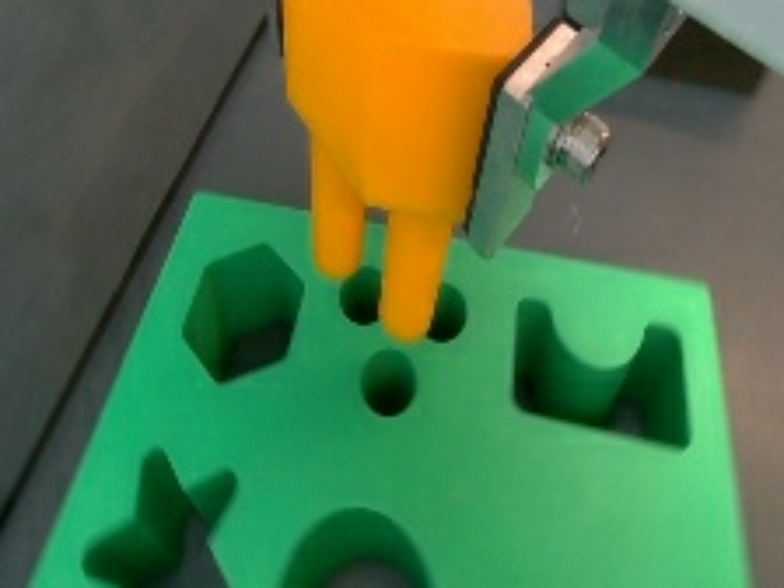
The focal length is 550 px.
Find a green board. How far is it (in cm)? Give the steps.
Pixel: (551, 470)
Edges: (96, 432), (726, 432)
Span in the image = 726 − 96 = 630 px
Actual span ≈ 23.3 cm
Distance = focal length × actual span ÷ span in the image = 550 × 23.3 ÷ 630 = 20.3 cm
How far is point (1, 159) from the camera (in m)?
0.275
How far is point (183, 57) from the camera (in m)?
0.355
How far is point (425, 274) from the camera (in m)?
0.171
